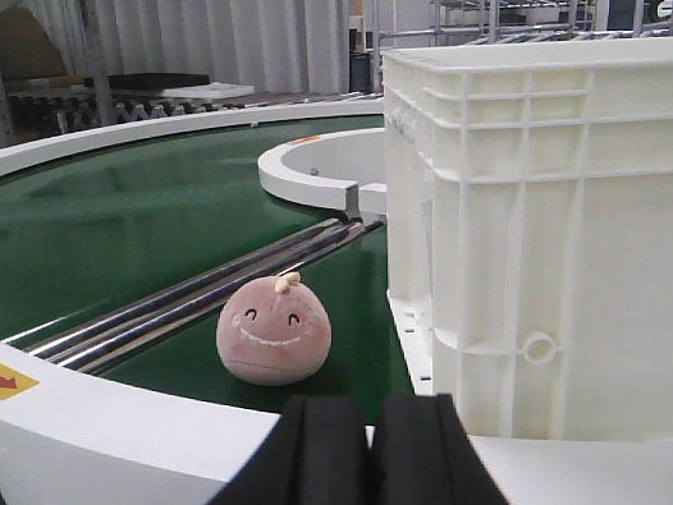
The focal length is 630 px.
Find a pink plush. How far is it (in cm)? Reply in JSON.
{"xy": [274, 335], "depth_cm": 42.1}
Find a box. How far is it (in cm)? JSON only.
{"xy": [590, 211], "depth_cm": 29.6}
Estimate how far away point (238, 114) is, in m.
1.75
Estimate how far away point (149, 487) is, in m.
0.33
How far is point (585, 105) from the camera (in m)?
0.27
